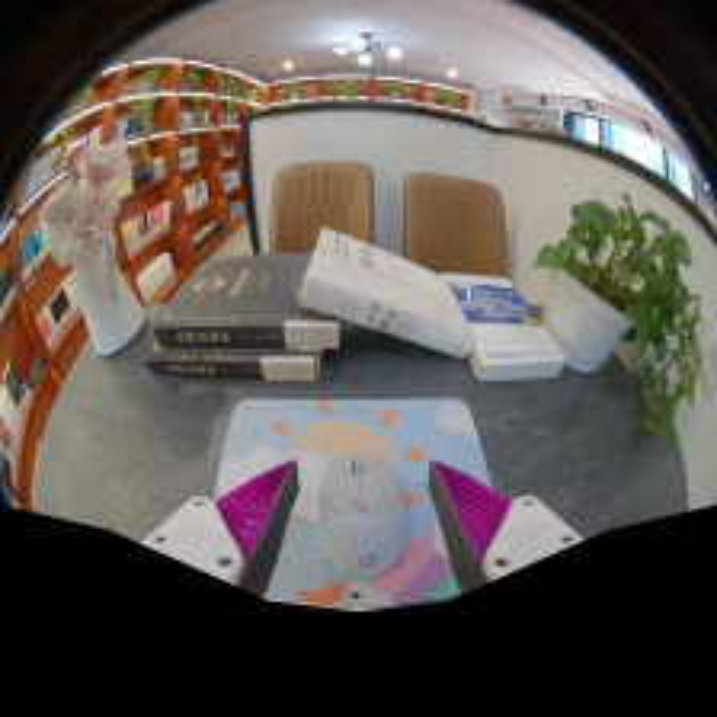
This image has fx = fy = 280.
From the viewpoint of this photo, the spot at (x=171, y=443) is 23.9 cm away.
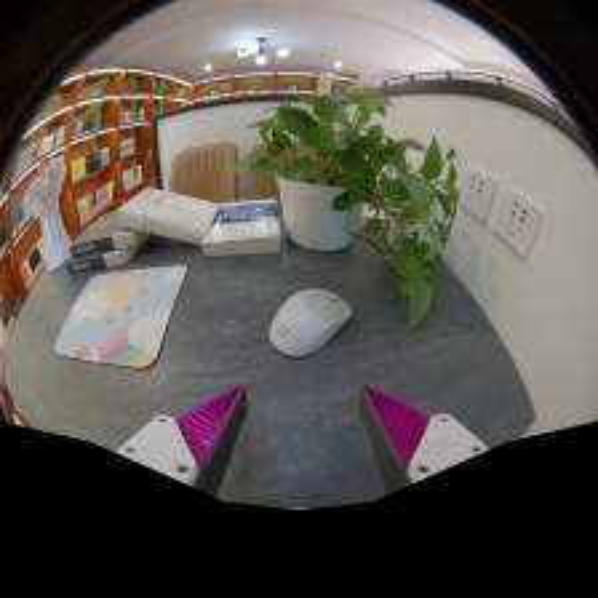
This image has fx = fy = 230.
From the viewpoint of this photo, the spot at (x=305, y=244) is 41.3 cm away.
